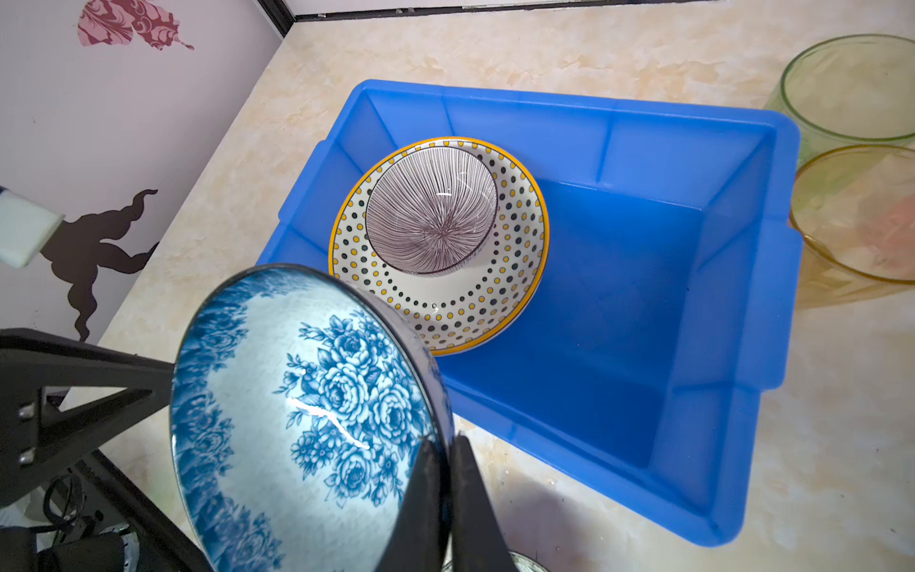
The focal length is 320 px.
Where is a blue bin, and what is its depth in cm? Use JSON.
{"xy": [621, 382], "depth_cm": 25.9}
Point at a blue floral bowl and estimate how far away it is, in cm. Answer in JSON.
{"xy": [310, 398], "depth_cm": 14.2}
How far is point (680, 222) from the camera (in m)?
0.288
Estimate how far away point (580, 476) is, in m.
0.170
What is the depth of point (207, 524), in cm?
12.3
